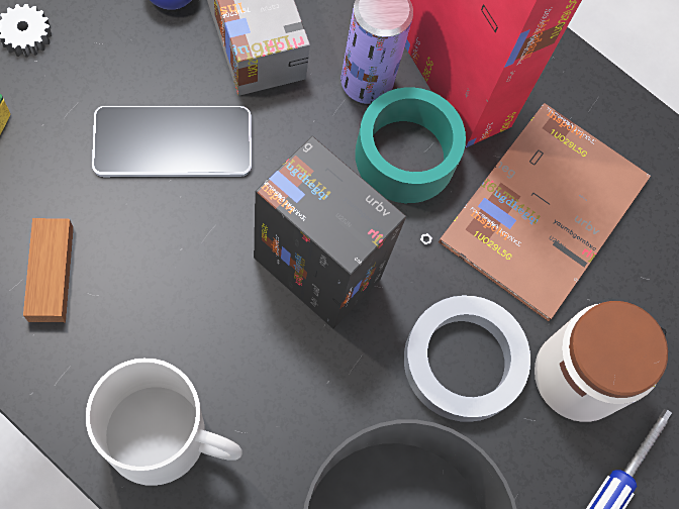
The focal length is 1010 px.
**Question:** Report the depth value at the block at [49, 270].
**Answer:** 0.893m.

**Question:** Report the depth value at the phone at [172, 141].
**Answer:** 0.958m.

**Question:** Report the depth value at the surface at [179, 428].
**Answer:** 0.874m.

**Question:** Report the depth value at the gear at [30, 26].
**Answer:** 0.976m.

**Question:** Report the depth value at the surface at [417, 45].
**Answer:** 0.992m.

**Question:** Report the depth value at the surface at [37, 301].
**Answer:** 0.882m.

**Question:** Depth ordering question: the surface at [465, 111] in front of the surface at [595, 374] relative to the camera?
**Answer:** No.

